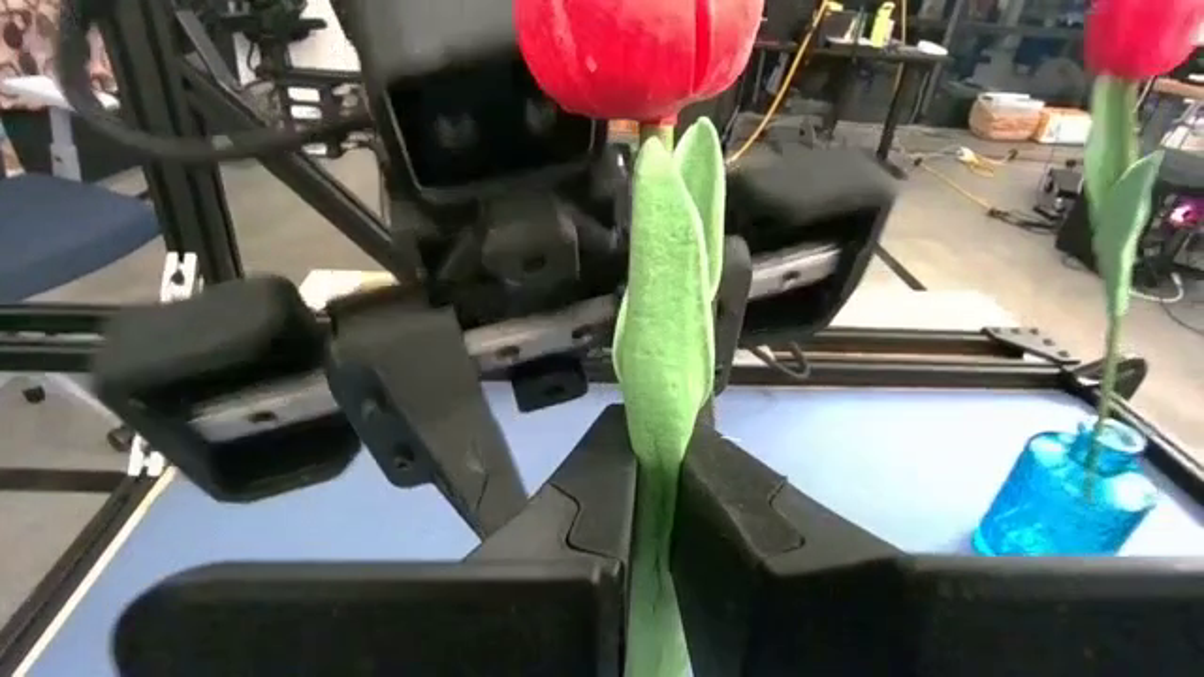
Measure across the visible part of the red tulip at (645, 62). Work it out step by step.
Physical span ≈ 3.6 cm
Endpoints: (525, 62), (747, 62)
Span in pixels = 747 − 525 = 222 px
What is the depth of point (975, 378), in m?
0.54
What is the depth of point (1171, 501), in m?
0.43
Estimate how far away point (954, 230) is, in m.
3.12
